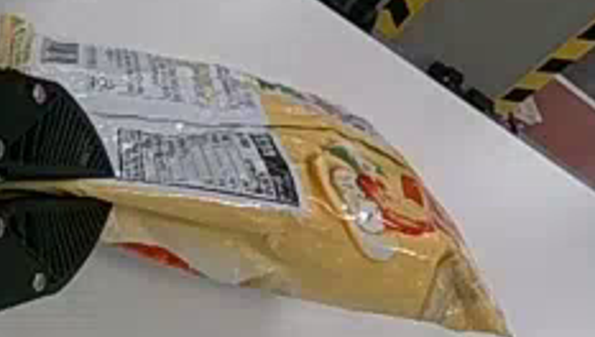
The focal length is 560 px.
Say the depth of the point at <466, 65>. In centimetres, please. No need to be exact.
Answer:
232 centimetres
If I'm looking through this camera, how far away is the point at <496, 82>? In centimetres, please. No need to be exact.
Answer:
234 centimetres
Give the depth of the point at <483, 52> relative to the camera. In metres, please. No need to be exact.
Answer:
2.26 metres
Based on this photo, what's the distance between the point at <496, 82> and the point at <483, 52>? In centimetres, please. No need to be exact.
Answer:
16 centimetres
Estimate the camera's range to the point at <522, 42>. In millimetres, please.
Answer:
2207 millimetres
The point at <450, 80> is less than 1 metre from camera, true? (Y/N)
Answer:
N
